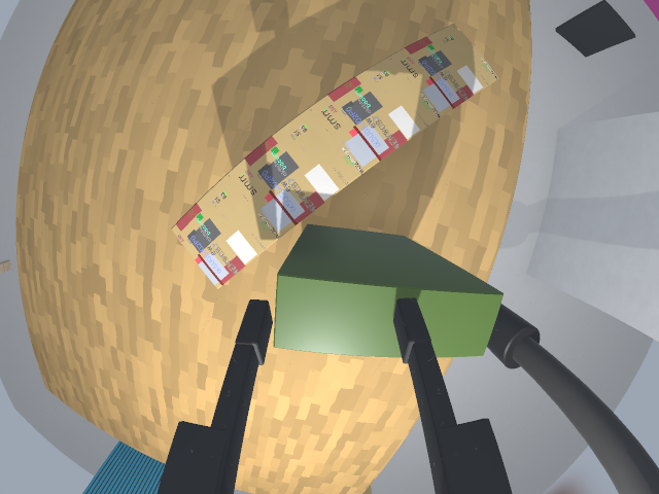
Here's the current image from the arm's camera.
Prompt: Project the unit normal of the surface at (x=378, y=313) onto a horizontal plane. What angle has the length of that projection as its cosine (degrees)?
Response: about 90°

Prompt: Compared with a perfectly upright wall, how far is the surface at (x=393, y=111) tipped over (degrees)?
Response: about 90°

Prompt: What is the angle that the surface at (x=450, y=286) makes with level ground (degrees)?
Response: about 88°

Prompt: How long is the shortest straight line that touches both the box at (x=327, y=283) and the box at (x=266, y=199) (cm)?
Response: about 1.2 centimeters

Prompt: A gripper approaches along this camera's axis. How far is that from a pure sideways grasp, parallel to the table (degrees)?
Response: about 79°

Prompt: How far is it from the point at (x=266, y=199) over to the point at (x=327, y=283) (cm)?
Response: about 6.7 centimeters

